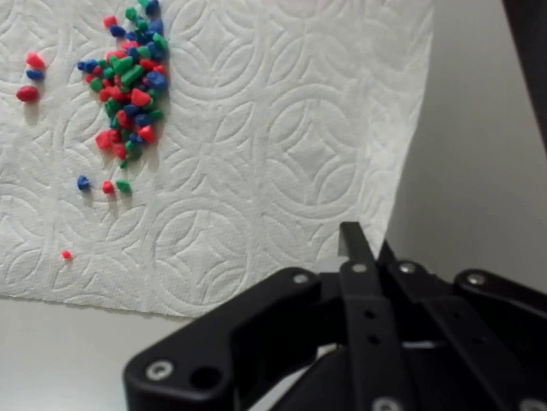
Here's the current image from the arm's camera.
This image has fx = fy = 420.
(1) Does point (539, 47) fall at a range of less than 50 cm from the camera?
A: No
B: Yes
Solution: A
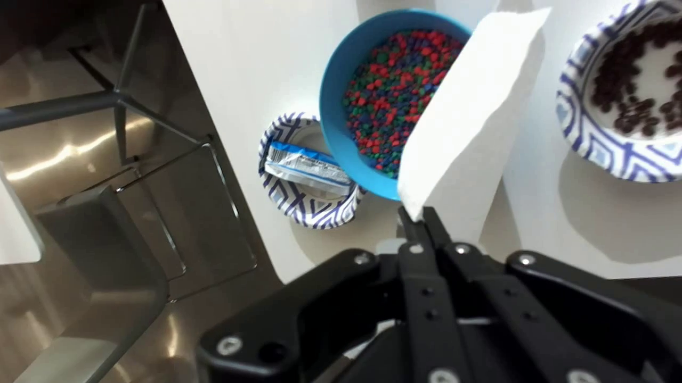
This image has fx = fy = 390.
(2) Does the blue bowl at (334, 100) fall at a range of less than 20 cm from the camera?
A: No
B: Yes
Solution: A
